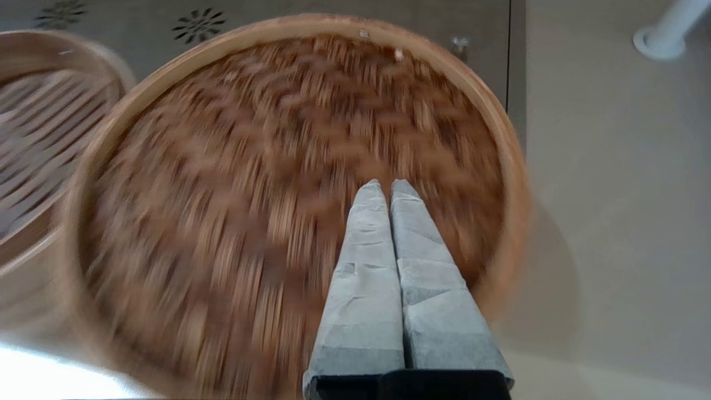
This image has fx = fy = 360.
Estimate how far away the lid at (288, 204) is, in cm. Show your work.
Physical size ≈ 26.4 cm
Edge pixels: (62, 298), (506, 115)
Size in pixels = √((506 - 62)² + (298 - 115)²) = 480 px
Distance from the camera = focal length · physical size / size in pixels = 360 · 26.4 / 480 = 19.8 cm
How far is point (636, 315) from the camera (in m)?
0.311
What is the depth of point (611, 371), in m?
0.293
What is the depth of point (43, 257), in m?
0.247
